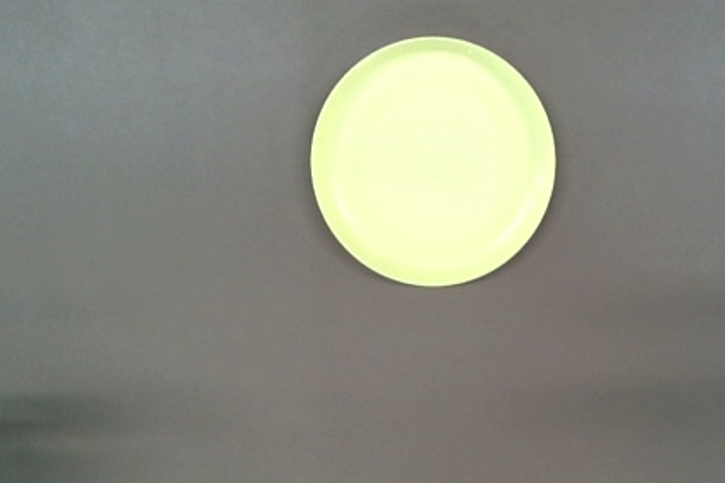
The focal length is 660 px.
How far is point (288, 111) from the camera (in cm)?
50.7
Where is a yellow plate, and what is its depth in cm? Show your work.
Pixel: (433, 164)
Endpoints: (345, 74), (519, 249)
Size in pixels = sqrt((519 - 345)^2 + (249 - 74)^2) = 247 px
Actual size: about 18.7 cm
Distance from the camera = focal length * actual size / size in pixels = 660 * 18.7 / 247 = 50.0 cm
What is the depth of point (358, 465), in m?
0.578
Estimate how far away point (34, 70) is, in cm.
50.1
